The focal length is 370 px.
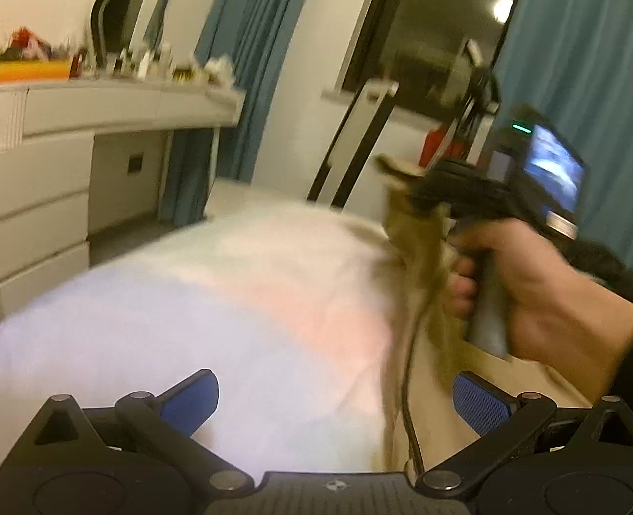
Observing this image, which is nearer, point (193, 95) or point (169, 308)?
point (169, 308)

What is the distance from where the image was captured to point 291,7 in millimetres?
1415

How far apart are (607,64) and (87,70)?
78.91 inches

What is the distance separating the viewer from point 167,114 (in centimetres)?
114.3

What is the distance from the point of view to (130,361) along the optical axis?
0.229m

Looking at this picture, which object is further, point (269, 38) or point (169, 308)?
point (269, 38)

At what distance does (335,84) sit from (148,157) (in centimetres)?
96.5

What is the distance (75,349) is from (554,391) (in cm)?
45.0

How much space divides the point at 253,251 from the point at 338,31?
1520mm

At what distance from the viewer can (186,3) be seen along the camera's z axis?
1.300 meters

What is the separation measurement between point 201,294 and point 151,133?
1577 millimetres

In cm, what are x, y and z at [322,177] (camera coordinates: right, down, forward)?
(2.1, -31.2, 140.4)

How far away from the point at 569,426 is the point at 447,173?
0.805 ft

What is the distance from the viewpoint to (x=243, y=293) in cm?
33.1

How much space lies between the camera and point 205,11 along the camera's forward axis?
143.5 centimetres

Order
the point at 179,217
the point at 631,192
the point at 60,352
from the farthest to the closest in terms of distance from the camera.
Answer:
the point at 179,217
the point at 631,192
the point at 60,352

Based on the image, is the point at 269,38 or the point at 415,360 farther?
the point at 269,38

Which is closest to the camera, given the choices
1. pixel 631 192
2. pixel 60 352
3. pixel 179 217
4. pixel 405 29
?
pixel 60 352

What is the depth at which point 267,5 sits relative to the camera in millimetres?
1420

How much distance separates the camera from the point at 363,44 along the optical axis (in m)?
1.537

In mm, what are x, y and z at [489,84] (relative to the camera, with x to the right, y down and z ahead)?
(479, -503, 874)

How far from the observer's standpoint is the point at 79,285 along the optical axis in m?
0.282

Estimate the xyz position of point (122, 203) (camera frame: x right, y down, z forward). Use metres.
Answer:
(-0.939, -0.275, 1.581)
